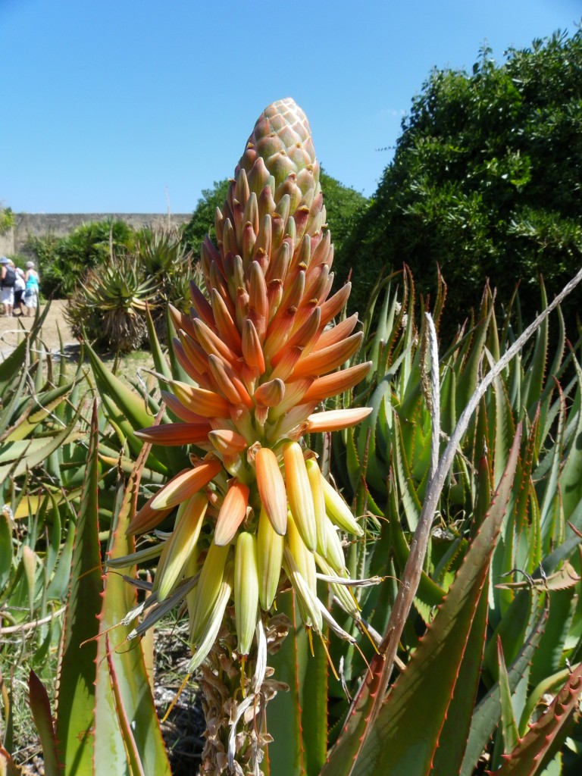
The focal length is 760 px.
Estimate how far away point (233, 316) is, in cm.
23.6
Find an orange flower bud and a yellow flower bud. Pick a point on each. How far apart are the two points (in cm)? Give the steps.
Orange flower bud: at (299, 493), depth ≈ 22.2 cm
Yellow flower bud: at (245, 589), depth ≈ 21.6 cm
Difference across the image ≈ 3.1 cm
Depth difference = 22.2 − 21.6 = 0.6 cm
Distance = √(difference across the image² + depth difference²) = √(3.1² + 0.6²) = 3.2 cm
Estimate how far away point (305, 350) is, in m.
0.23
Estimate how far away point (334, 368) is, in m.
0.23
